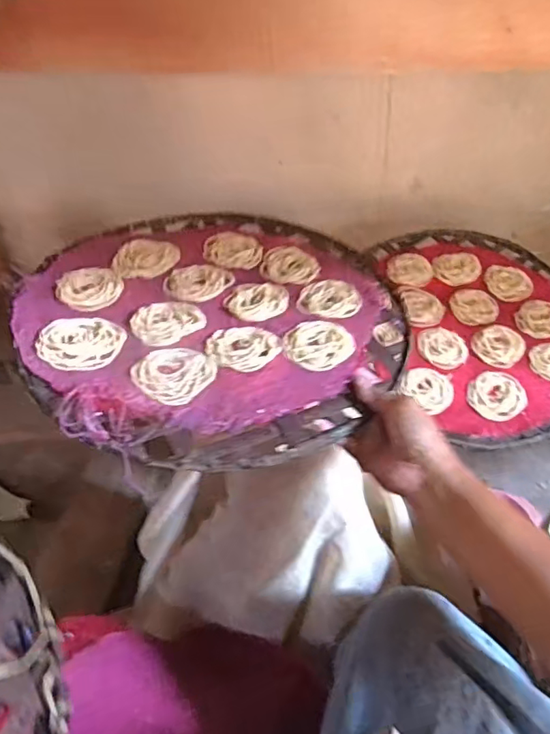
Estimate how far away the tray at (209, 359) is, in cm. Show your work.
Endpoints: (13, 341), (407, 341)
Actual size ≈ 43.3 cm
Size in pixels = 407 - 13 = 394 px
Focal length ≈ 550 px
Distance = focal length * actual size / size in pixels = 550 * 43.3 / 394 = 60.4 cm
